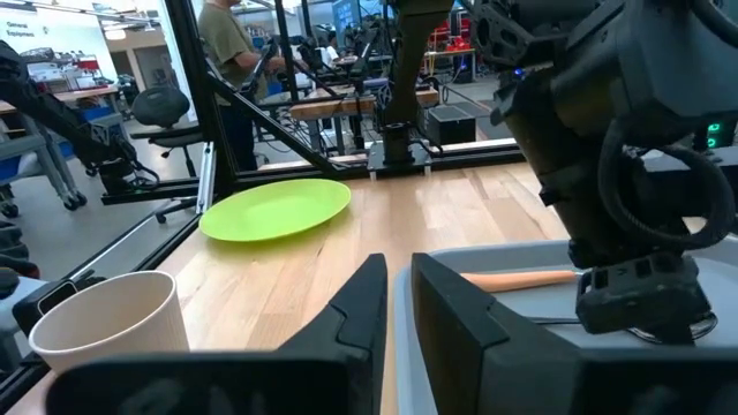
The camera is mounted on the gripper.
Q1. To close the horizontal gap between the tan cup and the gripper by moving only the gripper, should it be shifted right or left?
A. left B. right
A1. A.

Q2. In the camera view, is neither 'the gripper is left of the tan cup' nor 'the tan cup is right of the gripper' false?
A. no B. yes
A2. A.

